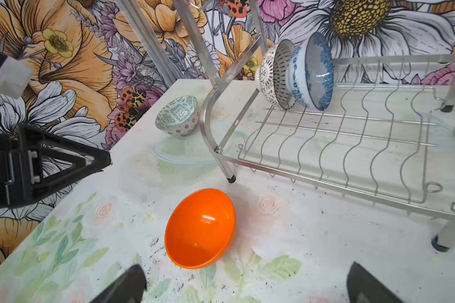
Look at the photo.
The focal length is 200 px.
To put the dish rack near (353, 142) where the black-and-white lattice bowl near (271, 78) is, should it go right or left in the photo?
left
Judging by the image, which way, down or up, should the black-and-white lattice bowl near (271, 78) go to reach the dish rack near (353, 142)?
down
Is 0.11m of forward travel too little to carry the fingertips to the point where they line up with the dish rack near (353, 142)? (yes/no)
Yes.
